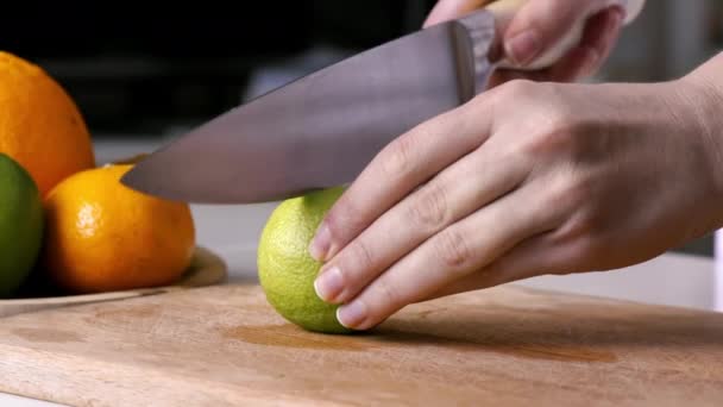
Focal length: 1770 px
What's the orange at (113, 235)'s width?
Answer: I'd put it at 6.7 cm.
